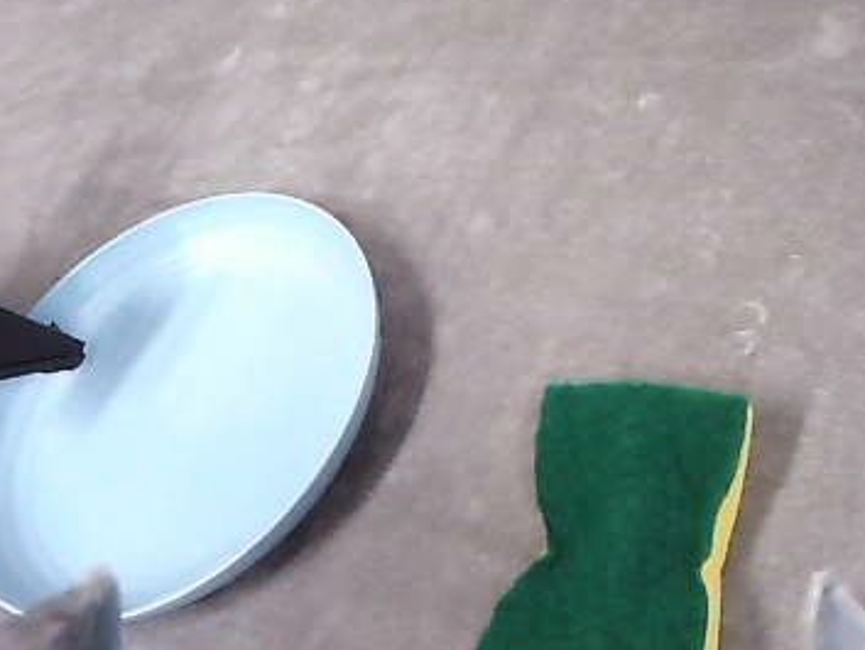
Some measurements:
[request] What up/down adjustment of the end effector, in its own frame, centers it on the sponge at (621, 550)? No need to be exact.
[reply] down by 0.09 m
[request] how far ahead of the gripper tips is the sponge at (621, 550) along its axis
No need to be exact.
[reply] 0.17 m
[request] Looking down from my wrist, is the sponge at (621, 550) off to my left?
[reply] no
